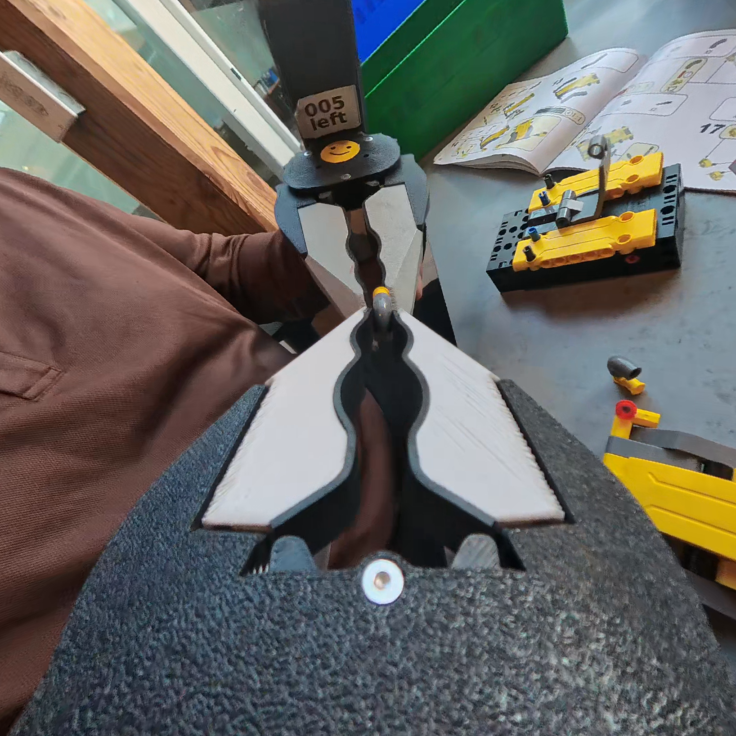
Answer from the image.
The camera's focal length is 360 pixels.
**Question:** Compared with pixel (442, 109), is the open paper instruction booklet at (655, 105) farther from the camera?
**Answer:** no

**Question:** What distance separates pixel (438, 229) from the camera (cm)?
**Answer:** 35.8 cm

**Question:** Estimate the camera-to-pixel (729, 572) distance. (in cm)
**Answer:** 11.6 cm

